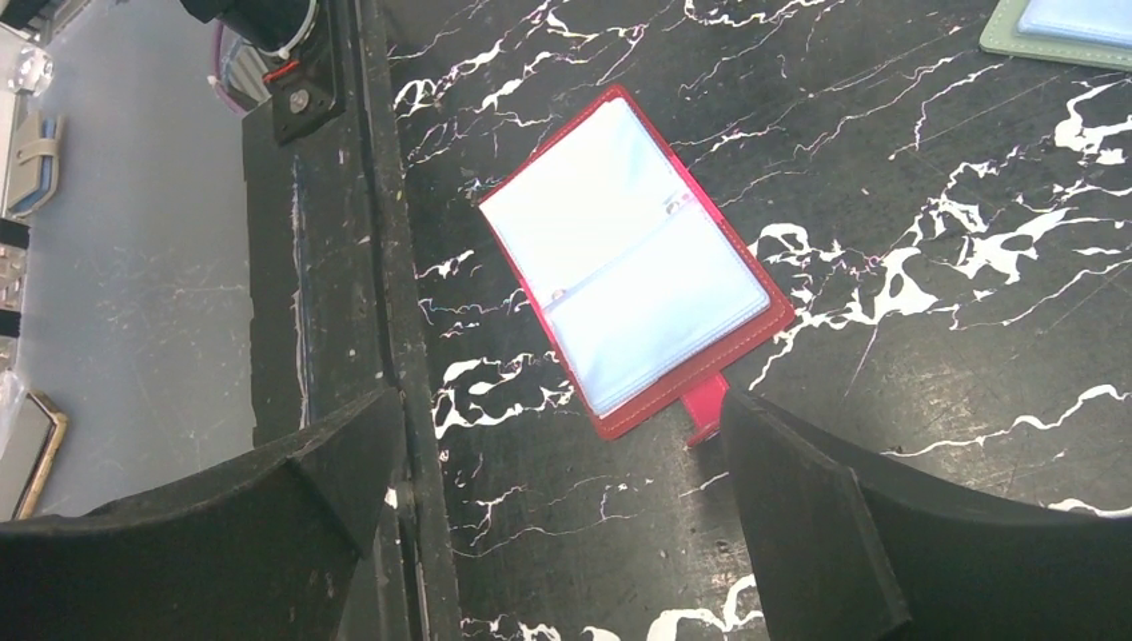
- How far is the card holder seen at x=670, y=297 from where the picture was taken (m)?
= 0.267
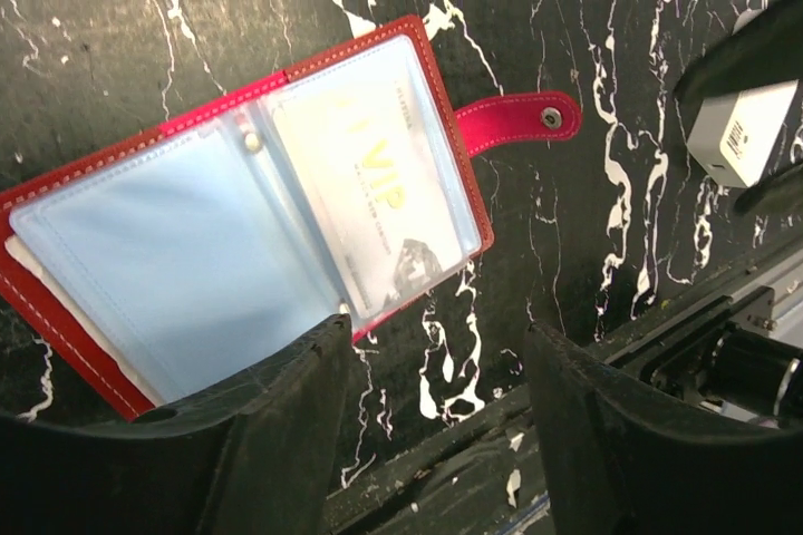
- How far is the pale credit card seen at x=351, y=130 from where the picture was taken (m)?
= 0.174
